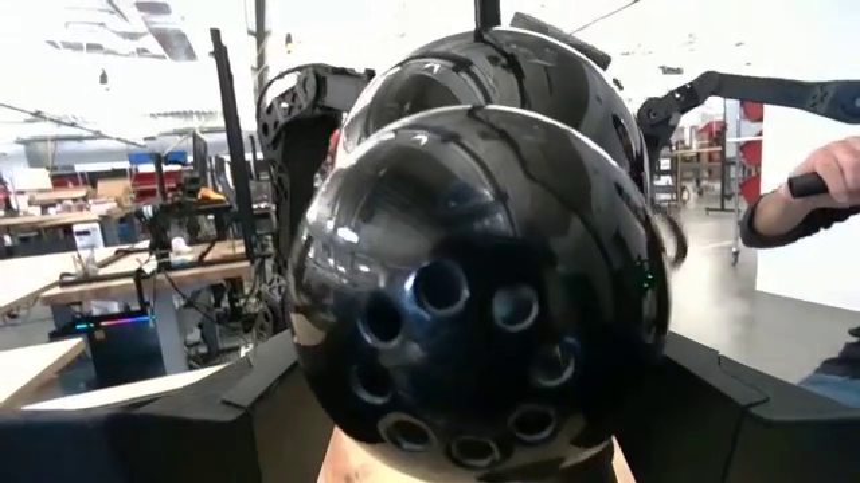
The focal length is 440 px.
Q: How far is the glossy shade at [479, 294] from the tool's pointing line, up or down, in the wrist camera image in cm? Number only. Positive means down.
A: -2.6
